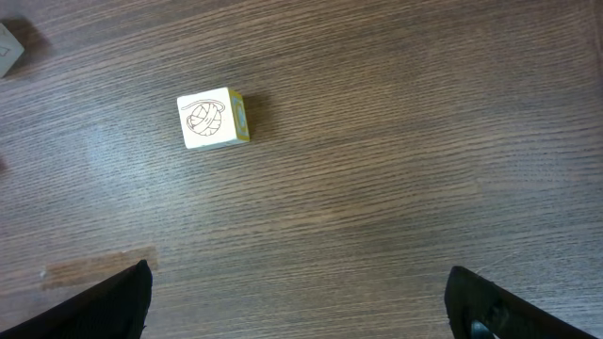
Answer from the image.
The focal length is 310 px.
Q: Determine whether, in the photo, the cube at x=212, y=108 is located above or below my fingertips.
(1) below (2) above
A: (2) above
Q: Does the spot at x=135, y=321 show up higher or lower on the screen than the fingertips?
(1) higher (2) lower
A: (2) lower
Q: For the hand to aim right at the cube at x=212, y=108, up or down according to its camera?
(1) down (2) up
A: (2) up
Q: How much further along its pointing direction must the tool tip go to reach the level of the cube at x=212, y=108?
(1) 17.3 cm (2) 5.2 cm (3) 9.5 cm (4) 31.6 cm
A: (3) 9.5 cm
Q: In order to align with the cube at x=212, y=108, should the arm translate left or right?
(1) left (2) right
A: (1) left
